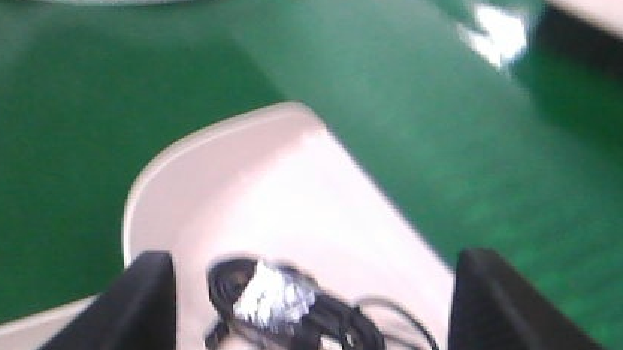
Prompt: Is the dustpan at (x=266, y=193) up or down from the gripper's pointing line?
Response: Down

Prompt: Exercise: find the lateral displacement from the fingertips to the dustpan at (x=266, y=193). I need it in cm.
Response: Left 2.8 cm

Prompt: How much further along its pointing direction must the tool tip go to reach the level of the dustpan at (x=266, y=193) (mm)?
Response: 311 mm

